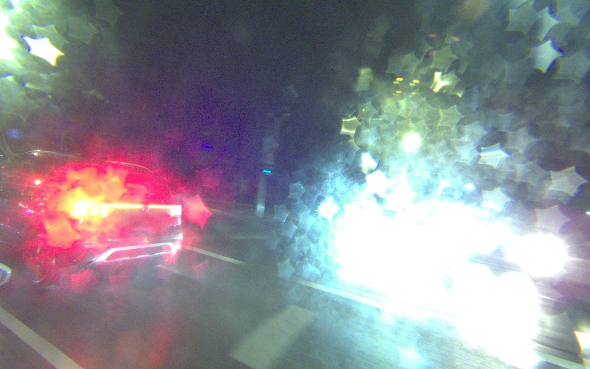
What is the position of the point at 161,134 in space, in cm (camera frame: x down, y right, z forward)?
(-475, -1142, 2575)

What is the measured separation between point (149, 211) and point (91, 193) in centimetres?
62

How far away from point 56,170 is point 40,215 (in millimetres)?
665

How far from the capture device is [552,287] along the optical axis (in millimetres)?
8452

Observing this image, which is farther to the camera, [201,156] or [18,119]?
[201,156]

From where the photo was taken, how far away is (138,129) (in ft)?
82.8

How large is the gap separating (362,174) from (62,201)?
6539cm

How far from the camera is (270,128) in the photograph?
16.6 meters

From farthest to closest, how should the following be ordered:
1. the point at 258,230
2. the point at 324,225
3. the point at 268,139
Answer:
the point at 324,225
the point at 268,139
the point at 258,230

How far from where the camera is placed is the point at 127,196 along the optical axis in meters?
3.59

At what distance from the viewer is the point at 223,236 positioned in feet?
28.0

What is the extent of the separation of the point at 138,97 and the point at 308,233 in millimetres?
20906

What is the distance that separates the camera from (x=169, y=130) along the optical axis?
26.4m

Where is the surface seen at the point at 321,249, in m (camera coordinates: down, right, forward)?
(1.59, 0.72, 8.81)

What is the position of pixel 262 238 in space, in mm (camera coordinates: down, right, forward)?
(1341, -1034, 9171)

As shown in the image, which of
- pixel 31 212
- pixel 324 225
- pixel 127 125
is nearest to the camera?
pixel 31 212

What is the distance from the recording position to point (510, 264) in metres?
11.8

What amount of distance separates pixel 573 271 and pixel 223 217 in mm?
14266

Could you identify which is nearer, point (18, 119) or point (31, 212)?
point (31, 212)

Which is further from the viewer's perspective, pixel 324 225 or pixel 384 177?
pixel 384 177

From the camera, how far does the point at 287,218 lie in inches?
699

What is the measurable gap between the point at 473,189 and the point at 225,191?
6292 cm

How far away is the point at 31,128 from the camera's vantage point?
1972cm
